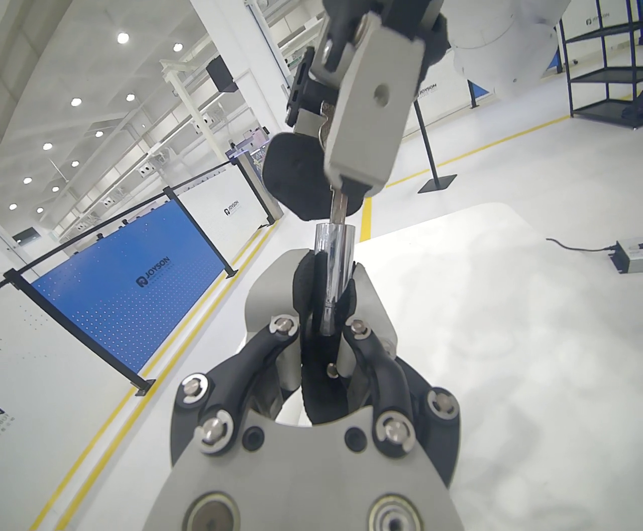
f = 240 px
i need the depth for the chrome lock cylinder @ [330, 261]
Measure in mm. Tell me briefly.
The chrome lock cylinder @ [330, 261] sits 106 mm from the camera.
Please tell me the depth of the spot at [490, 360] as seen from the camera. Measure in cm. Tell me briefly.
The range from the camera to the spot at [490, 360] is 29.8 cm.
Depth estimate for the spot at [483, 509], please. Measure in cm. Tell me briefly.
The z-distance from the camera to the spot at [483, 509] is 19.5 cm.
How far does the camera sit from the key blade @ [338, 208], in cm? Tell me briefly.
Looking through the camera, the key blade @ [338, 208] is about 10.5 cm away.
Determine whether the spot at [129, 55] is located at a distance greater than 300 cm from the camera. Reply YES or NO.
YES
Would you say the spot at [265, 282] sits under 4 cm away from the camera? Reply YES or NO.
NO
